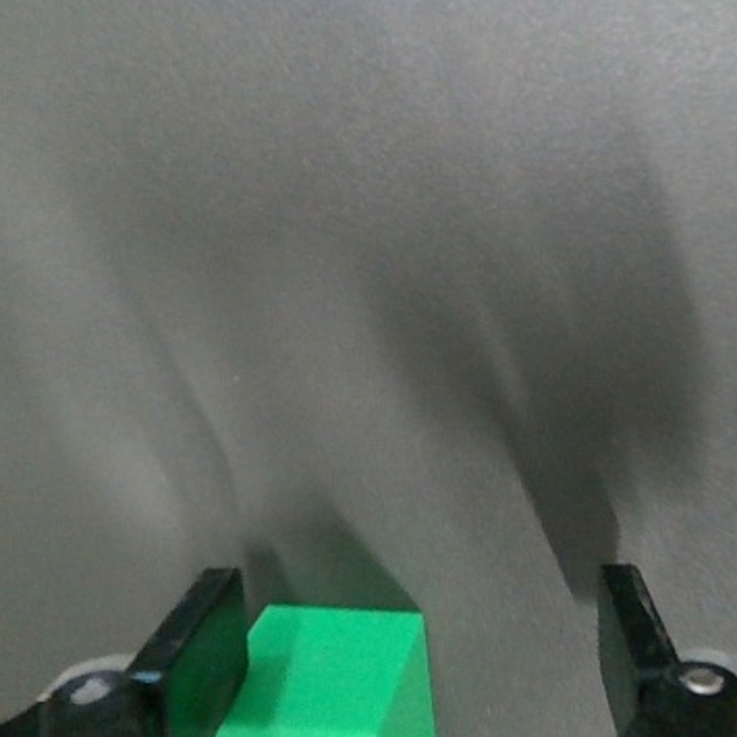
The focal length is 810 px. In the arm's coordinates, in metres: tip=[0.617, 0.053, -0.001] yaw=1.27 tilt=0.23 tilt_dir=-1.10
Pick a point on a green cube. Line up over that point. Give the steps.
Green cube: at (324, 715)
Going straight down, the gripper lands at: (423, 634)
Gap right in the image ≈ -0.011 m
Gap up in the image ≈ 0.004 m
Image right, in the arm's axes = (cos(yaw), sin(yaw)) = (cos(1.27), sin(1.27)) = (0.296, 0.955)
Image up, in the arm's axes = (-sin(yaw), cos(yaw)) = (-0.955, 0.296)
Move = gap right × image right + gap up × image up = -0.011 × (0.296, 0.955) + 0.004 × (-0.955, 0.296) = (-0.007, -0.009) m
Goal = tip + move = (0.617, 0.053) + (-0.007, -0.009) = (0.610, 0.044) m
Distance to move = √((-0.007)² + (-0.009)²) = 0.011 m
Lined up before moving (within 0.02 m)? 0.011 < 0.02, so yes
